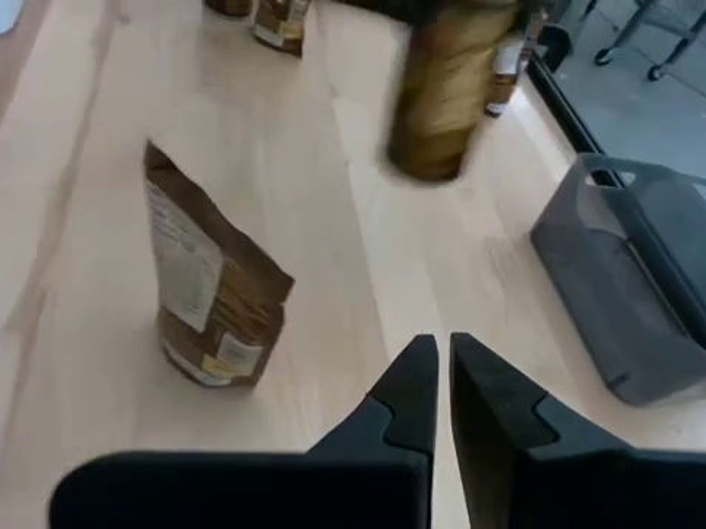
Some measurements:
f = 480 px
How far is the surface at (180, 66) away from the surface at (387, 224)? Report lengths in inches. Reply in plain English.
The Euclidean distance from the surface at (180, 66) to the surface at (387, 224) measures 8.8 in.
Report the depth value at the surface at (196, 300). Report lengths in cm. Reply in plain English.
From the viewpoint of this photo, the surface at (196, 300) is 21.2 cm away.
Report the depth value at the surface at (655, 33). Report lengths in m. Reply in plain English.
From where the picture was taken, the surface at (655, 33) is about 3.515 m away.
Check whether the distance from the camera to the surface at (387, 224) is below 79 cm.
yes
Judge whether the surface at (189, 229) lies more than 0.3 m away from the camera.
no
